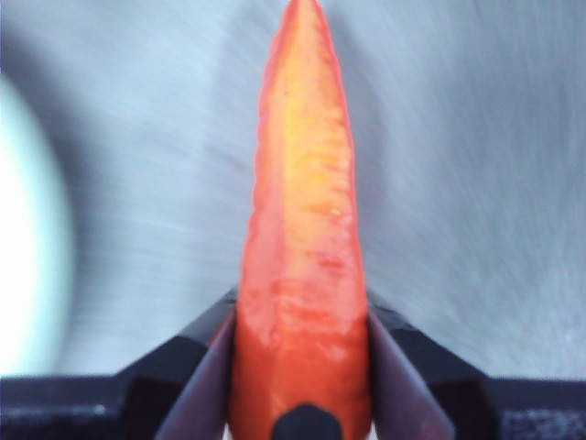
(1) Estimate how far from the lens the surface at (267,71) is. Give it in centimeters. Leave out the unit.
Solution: 14.1
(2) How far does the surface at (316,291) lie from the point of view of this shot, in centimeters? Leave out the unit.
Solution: 10.1
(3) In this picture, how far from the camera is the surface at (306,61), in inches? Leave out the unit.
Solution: 4.9
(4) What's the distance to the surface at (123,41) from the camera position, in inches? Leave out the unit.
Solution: 6.6
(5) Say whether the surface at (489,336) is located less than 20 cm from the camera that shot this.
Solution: Yes
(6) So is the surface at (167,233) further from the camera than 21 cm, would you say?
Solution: No
